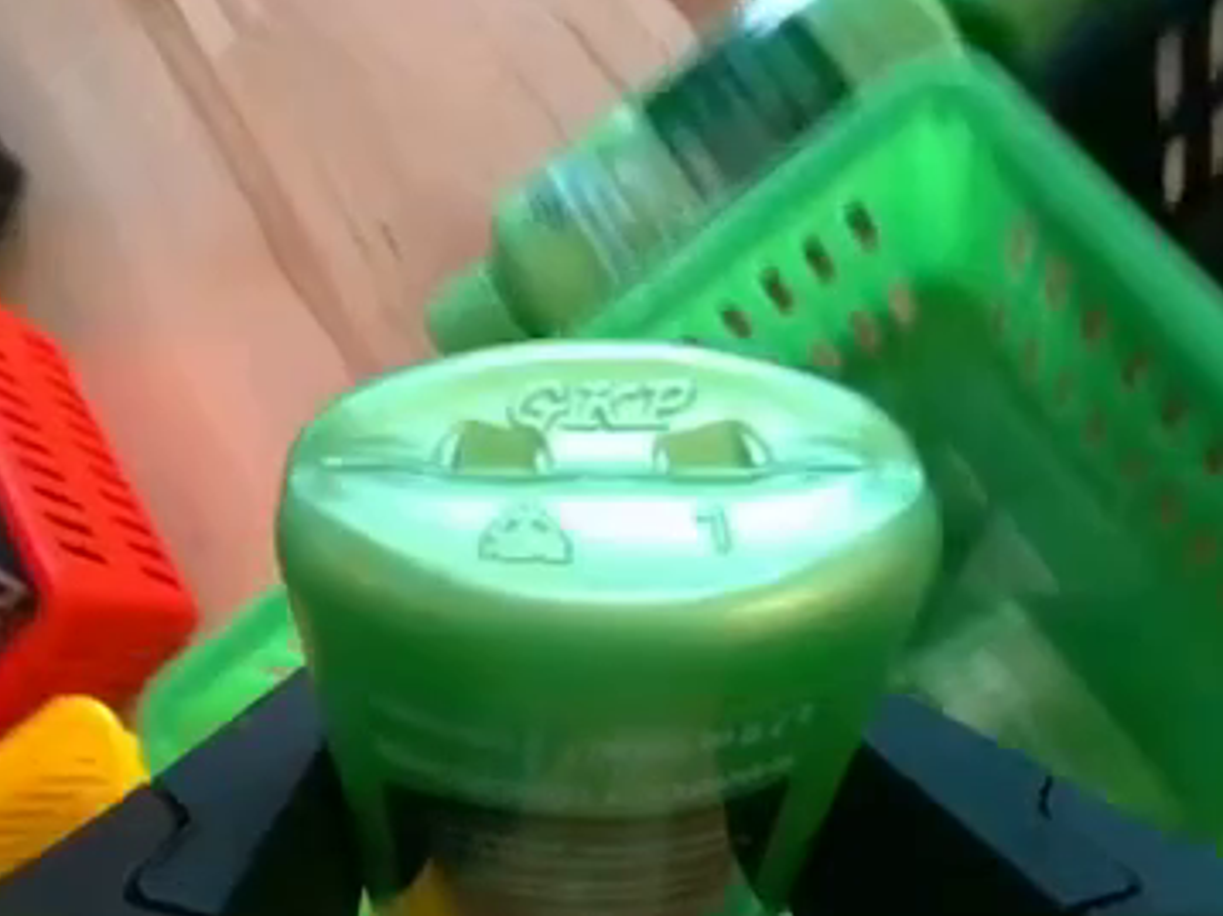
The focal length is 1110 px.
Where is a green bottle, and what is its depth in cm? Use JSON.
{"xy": [606, 528], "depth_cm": 6.3}
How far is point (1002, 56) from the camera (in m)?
0.167
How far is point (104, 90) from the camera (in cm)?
28.3
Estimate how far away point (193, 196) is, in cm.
26.2
